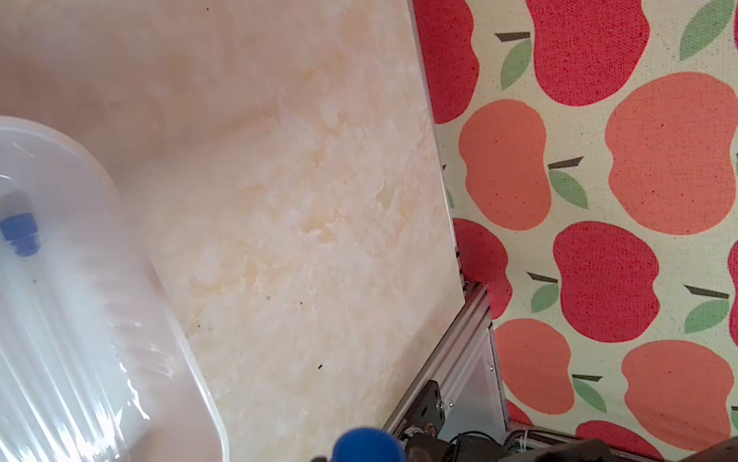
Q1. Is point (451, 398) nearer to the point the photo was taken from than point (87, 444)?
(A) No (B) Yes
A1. A

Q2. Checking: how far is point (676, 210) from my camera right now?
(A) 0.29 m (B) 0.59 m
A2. B

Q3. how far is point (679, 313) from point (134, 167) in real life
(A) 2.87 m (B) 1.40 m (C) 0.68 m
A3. C

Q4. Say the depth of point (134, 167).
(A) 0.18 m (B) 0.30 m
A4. B

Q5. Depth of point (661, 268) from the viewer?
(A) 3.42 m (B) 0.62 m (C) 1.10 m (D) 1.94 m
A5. B

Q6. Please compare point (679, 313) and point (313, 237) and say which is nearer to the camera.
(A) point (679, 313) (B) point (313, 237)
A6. B

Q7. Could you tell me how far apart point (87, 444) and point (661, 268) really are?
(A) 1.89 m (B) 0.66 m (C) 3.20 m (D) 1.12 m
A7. B

